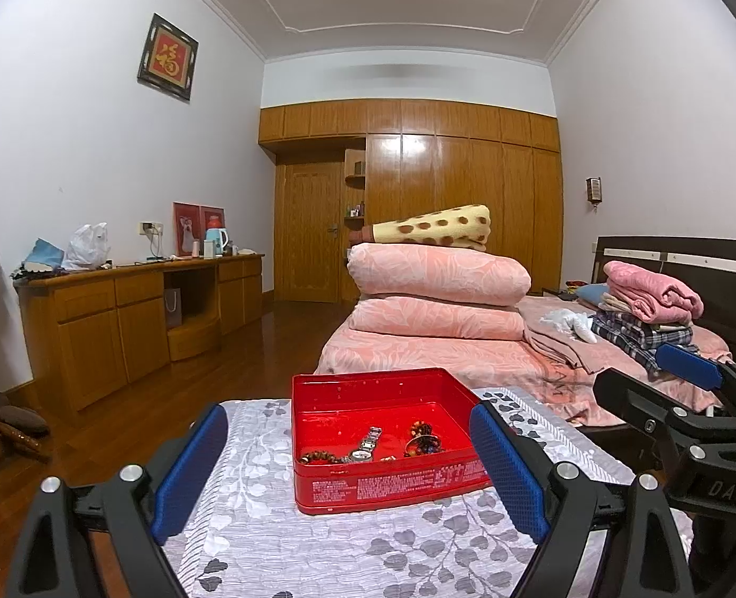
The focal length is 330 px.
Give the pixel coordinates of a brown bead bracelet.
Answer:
[320, 456]

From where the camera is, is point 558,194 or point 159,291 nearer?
point 159,291

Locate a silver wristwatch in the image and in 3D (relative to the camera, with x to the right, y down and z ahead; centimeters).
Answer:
(367, 445), at (0.1, 19.3, 39.8)

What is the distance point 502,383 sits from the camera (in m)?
0.876

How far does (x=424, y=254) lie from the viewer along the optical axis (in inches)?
42.83

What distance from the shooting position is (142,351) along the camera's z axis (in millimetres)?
1431

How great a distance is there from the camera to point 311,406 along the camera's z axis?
48.9cm

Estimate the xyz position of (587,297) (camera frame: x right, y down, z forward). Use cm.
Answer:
(154.7, -2.6, 190.8)

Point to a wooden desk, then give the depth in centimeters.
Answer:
(137, 319), 140.2 centimeters

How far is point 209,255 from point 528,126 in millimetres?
3616

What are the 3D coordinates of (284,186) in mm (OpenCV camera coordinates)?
(-1078, -1487, 4010)

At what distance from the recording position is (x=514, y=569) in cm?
19.2

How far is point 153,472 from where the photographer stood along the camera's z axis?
63mm

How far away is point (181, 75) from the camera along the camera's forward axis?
6.237ft

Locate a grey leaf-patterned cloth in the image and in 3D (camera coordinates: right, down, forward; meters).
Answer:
(328, 562), at (-0.031, 0.229, 0.213)

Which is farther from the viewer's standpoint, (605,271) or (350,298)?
(350,298)

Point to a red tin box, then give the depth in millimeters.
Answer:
(391, 488), 285 millimeters

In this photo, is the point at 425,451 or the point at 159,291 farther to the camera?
the point at 159,291

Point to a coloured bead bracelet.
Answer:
(423, 440)

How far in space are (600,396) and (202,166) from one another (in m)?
3.121

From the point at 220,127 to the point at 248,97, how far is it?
784 mm

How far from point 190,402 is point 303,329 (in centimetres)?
148.5

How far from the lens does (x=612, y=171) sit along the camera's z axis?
2.131 meters
